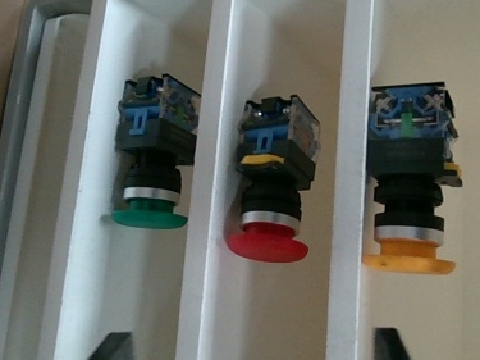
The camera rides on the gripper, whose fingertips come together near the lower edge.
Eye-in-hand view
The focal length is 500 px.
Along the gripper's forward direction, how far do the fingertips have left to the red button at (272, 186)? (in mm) 74
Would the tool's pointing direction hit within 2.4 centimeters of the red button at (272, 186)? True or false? False.
